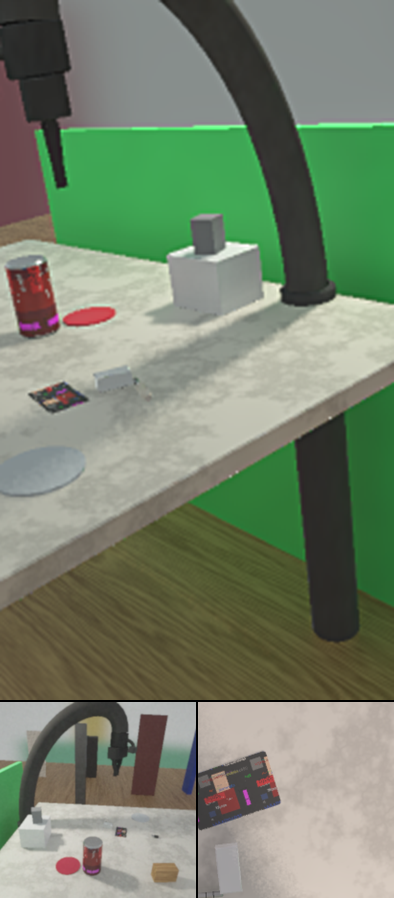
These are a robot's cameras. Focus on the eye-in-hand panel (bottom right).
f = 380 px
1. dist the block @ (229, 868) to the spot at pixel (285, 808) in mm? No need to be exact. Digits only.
82
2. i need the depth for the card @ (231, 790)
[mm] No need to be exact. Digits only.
367
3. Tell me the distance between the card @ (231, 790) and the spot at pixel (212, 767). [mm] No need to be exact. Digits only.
29
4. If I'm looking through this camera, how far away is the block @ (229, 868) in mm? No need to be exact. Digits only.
348
